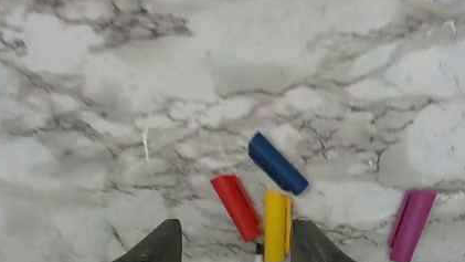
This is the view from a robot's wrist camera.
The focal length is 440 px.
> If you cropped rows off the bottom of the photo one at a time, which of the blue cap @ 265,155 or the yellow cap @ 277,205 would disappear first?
the yellow cap
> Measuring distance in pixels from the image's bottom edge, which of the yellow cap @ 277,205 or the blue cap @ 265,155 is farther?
the blue cap
